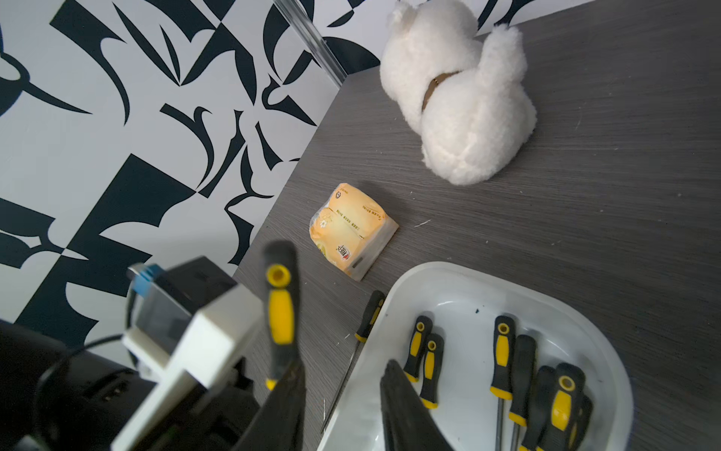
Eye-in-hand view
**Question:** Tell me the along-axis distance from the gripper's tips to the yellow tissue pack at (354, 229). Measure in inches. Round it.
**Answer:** Around 10 in to go.

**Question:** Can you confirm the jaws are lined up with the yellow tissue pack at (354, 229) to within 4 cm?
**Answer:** No.

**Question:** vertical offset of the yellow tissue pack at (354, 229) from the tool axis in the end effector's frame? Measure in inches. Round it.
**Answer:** You'd move 3 in down.

